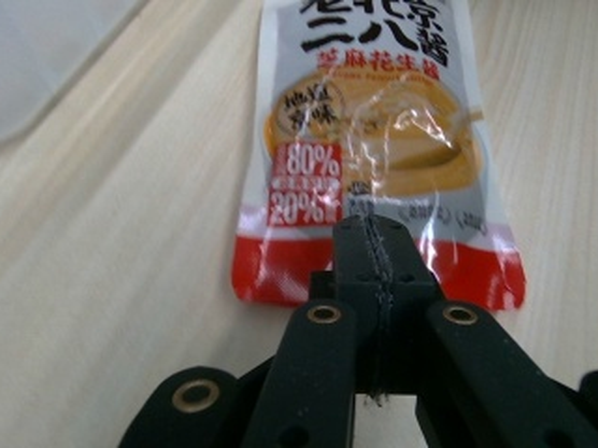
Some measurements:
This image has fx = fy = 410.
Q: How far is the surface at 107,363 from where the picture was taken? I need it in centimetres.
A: 11.7 centimeters
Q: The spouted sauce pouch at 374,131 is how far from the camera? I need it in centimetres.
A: 13.4 centimeters
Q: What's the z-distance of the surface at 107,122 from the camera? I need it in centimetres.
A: 14.4 centimeters
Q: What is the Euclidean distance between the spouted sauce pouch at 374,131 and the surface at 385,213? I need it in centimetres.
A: 2.9 centimeters
